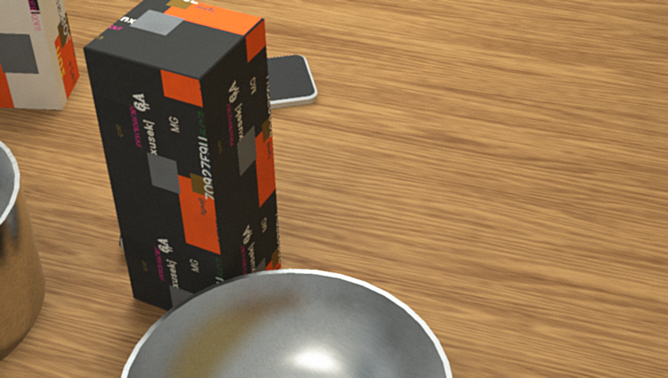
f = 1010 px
- How far into the scene is pixel <264, 358>, counting from the camera? Reply in plain English.
- Its depth is about 63.1 centimeters.
- Ranking the box at <187, 145> and pixel <283, 193> by distance from the camera, which comes out farther? Reply in plain English.
- Pixel <283, 193> is further.
- I want to know how far pixel <131, 365> is from the camera. Reply in plain English.
- 57.3 centimeters, roughly.
- Please report the distance between the lens and pixel <478, 349>. Reply in plain English.
- I'd say 65.1 centimeters.
- Give me the depth of pixel <361, 341>. Reply in plain English.
- Close to 62.4 centimeters.
